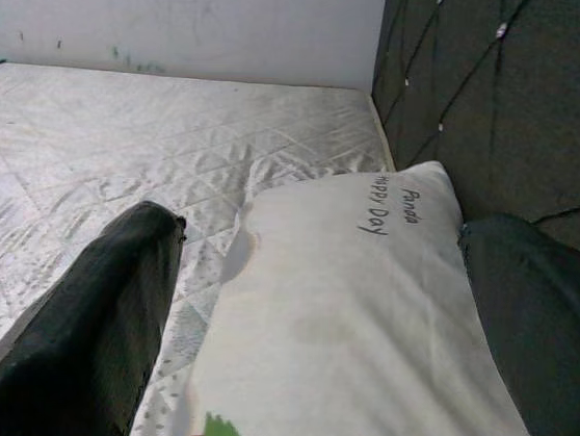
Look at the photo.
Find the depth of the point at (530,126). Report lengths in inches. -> Around 16.5 in
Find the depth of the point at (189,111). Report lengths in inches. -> Around 44.7 in
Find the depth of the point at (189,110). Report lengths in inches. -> Around 44.9 in
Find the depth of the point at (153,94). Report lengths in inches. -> Around 48.3 in
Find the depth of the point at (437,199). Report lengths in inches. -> Around 21.7 in
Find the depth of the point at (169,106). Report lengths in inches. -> Around 45.7 in
